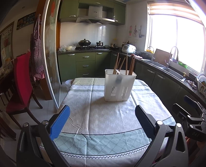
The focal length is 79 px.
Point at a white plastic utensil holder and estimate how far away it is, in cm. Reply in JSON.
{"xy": [119, 87], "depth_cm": 36.7}
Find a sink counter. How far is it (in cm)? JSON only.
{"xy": [167, 69], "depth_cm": 95.9}
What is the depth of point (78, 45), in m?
1.96
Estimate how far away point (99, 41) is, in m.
2.13
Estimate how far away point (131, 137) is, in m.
0.24
